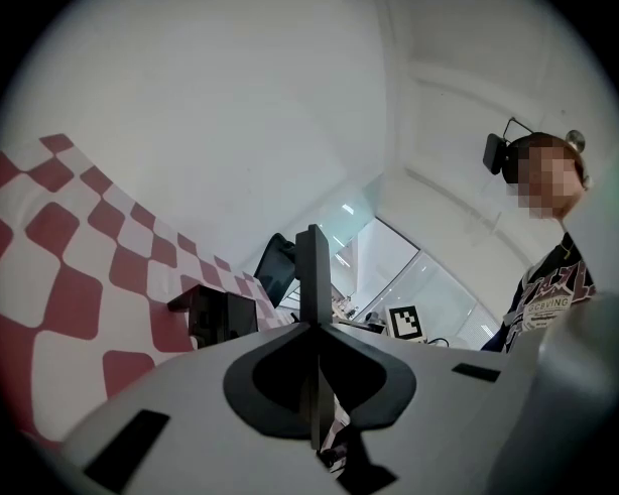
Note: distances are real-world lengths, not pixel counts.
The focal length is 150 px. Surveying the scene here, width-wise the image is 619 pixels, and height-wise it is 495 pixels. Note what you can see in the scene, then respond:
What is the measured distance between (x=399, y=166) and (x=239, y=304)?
2.984 m

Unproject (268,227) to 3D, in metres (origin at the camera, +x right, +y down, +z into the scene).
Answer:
(-0.352, -0.174, 1.285)

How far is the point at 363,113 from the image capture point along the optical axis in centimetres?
102.9

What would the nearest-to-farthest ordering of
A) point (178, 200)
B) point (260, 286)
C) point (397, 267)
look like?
point (260, 286) < point (178, 200) < point (397, 267)

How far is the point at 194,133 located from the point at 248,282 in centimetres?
79.8

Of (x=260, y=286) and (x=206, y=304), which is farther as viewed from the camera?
(x=260, y=286)

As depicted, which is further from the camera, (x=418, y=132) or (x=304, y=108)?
(x=418, y=132)

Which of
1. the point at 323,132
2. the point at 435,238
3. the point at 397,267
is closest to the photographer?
the point at 323,132

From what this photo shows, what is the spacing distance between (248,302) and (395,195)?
110.98 inches

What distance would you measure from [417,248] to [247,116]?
2483 mm

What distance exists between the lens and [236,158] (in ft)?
2.599

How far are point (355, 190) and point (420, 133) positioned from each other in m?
1.572

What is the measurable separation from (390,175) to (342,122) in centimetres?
166.3

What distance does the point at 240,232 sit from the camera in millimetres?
1142

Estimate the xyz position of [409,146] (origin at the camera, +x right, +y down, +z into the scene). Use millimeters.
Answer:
(1637, -1667, 1954)

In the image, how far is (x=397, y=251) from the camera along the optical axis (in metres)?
2.440

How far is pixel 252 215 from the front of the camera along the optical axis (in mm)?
1115

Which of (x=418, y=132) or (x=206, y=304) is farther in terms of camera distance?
(x=418, y=132)

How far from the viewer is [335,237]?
6.691 ft

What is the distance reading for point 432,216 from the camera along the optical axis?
2.021 m

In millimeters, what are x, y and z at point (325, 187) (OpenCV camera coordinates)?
(145, -569, 1367)

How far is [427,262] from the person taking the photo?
1.844 metres

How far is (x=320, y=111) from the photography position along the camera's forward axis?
0.857 meters
